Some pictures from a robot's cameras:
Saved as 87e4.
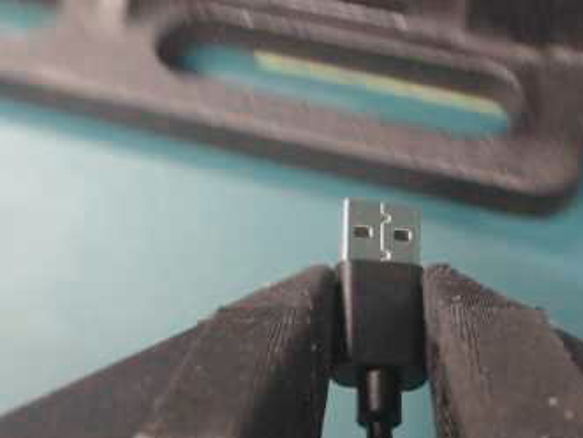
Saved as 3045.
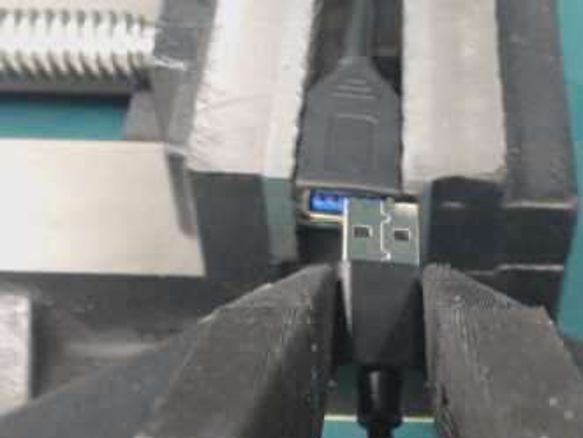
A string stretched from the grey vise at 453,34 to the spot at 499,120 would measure 1.1 inches.
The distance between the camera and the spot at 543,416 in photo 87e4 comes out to 3.7 inches.
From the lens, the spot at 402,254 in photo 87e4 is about 6.6 inches away.
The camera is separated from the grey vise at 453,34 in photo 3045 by 8.9 inches.
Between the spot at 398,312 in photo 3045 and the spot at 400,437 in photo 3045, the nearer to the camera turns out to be the spot at 398,312 in photo 3045.
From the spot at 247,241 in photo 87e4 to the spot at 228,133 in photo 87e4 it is 0.9 inches.
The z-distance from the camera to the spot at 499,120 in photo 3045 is 8.1 inches.
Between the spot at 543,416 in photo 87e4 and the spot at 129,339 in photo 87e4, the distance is 5.8 inches.
